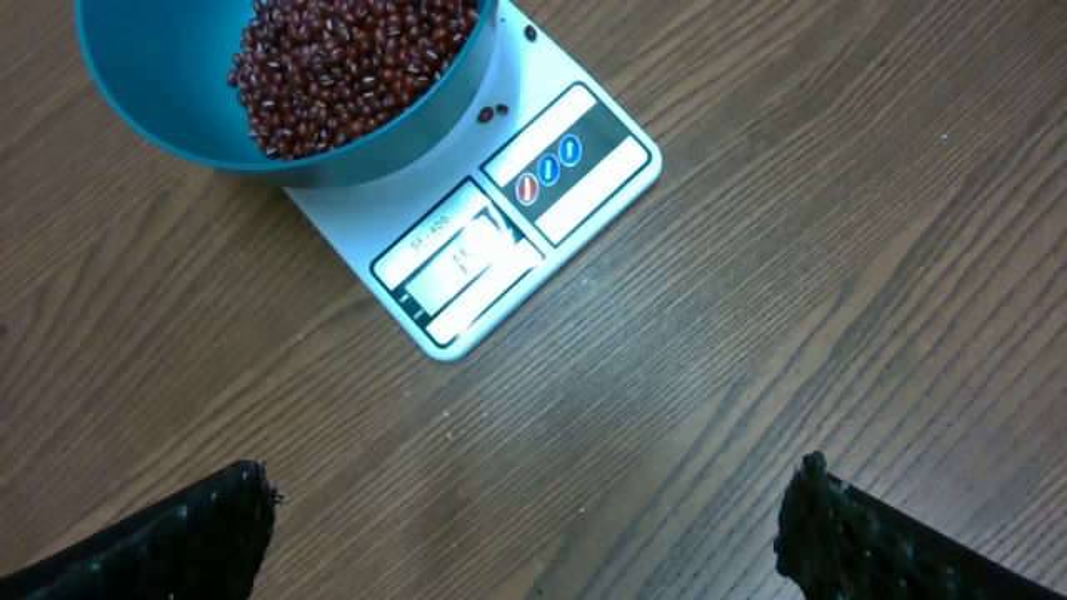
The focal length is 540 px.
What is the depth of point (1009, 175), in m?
0.265
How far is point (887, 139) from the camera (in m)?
0.273
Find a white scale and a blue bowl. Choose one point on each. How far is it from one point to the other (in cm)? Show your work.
White scale: at (457, 232), depth ≈ 26.5 cm
Blue bowl: at (160, 47), depth ≈ 23.3 cm
Gap across the image ≈ 14.7 cm
Depth gap = 26.5 − 23.3 = 3.2 cm
Distance = √(gap across the image² + depth gap²) = √(14.7² + 3.2²) = 15.0 cm
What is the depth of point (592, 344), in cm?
26.9
